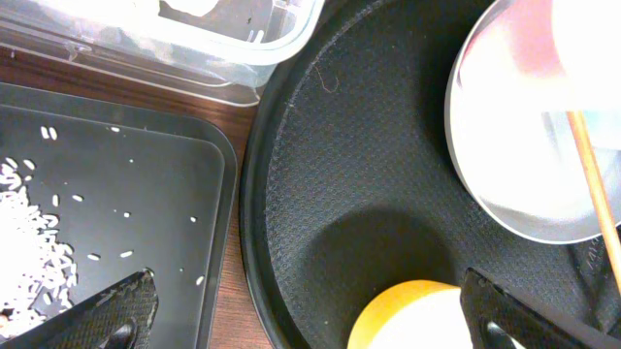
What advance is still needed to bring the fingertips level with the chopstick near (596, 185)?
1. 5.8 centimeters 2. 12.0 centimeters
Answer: 2
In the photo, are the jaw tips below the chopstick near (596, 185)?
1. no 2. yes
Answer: 2
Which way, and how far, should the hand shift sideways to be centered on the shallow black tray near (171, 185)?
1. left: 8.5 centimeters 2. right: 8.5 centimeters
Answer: 1
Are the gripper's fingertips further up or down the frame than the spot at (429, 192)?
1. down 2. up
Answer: 1
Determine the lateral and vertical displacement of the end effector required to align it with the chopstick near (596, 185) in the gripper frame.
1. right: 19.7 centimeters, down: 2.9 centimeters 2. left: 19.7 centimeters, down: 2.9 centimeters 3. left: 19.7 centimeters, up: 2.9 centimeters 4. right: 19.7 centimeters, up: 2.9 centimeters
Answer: 1
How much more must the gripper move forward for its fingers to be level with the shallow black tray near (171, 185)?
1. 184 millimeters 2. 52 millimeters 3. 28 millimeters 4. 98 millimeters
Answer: 4
